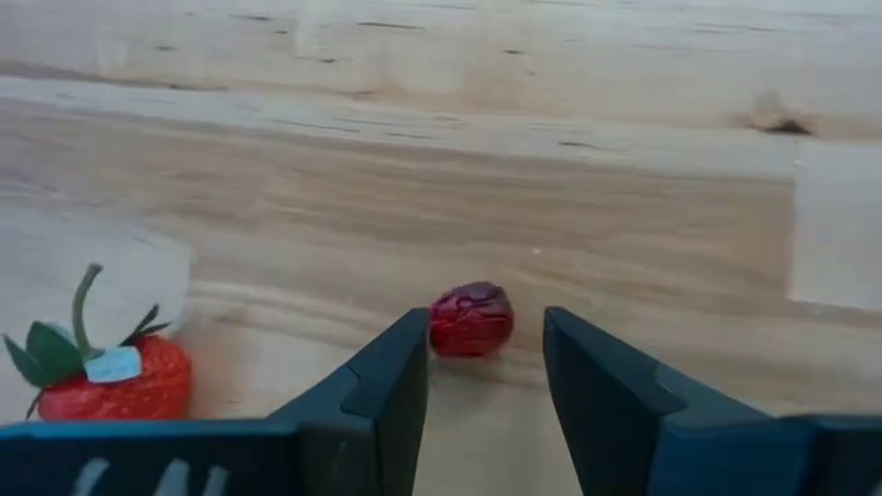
Right now, the strawberry is 3.6 inches from the gripper tips.
For the fingers to line up with the dark red berry, the hand should shift 0.2 inches to the left.
